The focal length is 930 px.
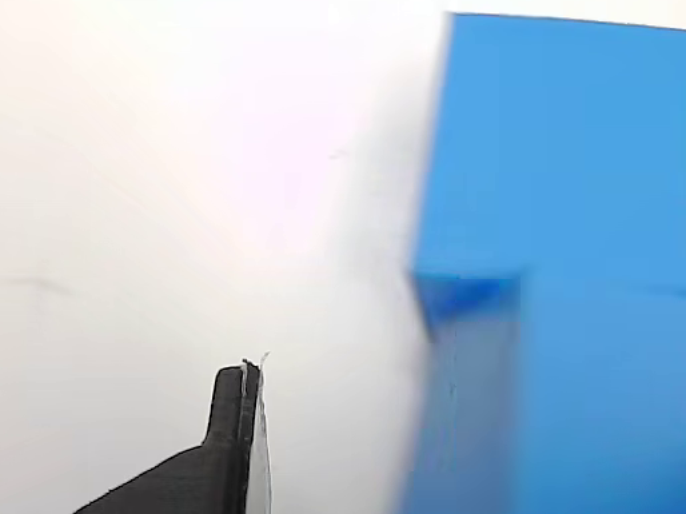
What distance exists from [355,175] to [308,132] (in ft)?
0.05

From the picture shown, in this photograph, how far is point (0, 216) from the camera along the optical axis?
0.717 feet

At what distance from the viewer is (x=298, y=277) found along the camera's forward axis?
0.20 metres

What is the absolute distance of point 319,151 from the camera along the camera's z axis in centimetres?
21.3

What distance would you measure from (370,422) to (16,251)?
0.316ft

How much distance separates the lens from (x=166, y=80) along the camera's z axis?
0.737 ft

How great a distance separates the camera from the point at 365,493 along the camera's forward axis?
0.620 feet

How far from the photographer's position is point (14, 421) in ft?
0.66

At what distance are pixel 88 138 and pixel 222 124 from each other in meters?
0.04

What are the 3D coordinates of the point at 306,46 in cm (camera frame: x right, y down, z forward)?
(-0.9, -5.2, 22.3)

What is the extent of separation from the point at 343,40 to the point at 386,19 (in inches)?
0.47

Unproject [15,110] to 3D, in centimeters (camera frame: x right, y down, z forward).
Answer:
(-8.7, -3.9, 22.8)

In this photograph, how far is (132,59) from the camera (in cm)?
22.8

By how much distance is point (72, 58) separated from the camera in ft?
0.76

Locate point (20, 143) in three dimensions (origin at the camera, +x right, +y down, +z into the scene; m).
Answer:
(-0.084, -0.029, 0.225)

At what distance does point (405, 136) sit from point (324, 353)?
0.175ft

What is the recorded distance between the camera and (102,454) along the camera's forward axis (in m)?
0.20

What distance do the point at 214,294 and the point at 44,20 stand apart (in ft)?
0.32
